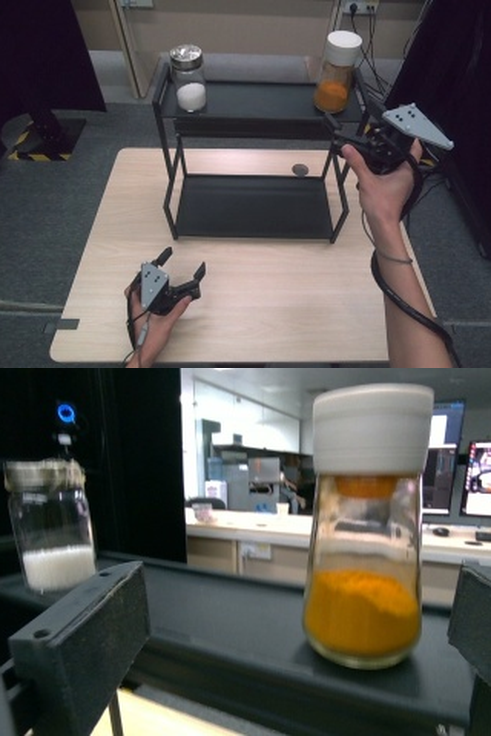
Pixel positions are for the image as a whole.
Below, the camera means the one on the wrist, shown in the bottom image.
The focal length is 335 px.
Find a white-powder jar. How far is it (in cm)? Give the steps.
Location: (51, 525)
Edge pixels: (41, 462), (61, 591)
Apparent span = sqrt((61 - 41)^2 + (591 - 462)^2) = 131 px
Physical span: about 9.6 cm
Depth = focal length * physical span / apparent span = 335 * 9.6 / 131 = 24.5 cm
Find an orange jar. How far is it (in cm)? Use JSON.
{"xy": [366, 529], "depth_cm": 15.1}
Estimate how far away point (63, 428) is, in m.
1.145
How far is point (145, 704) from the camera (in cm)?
53.8
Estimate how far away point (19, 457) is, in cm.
108.7
